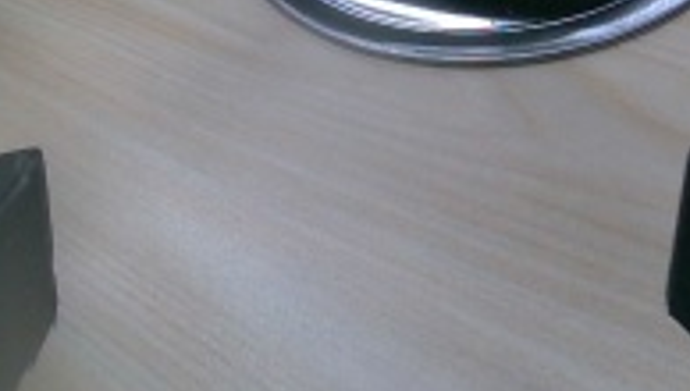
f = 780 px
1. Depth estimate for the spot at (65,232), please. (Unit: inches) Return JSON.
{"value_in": 7.0}
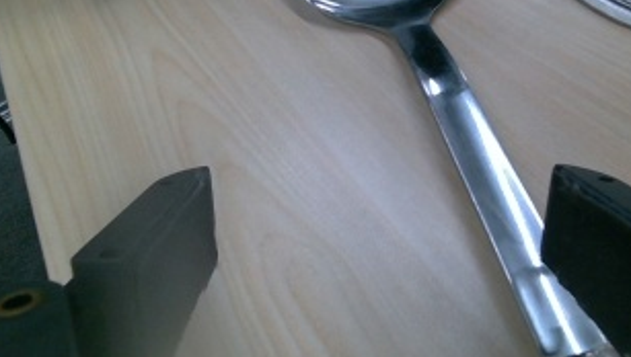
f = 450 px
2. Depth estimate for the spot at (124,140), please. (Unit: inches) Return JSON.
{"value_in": 7.8}
